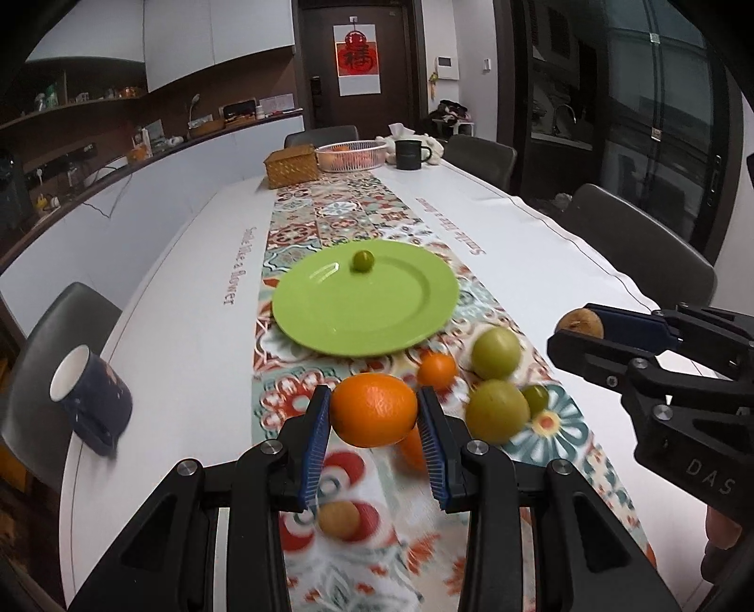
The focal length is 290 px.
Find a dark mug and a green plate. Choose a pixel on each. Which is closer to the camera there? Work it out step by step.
Dark mug: pixel (406, 149), depth ≈ 78.5 cm
Green plate: pixel (333, 309), depth ≈ 33.2 cm
Depths: 33.2 < 78.5
Answer: green plate
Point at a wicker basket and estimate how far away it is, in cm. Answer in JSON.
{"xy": [294, 164], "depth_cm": 75.7}
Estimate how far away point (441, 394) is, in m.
0.244
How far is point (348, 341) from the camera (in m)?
0.281
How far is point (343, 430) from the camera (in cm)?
10.2
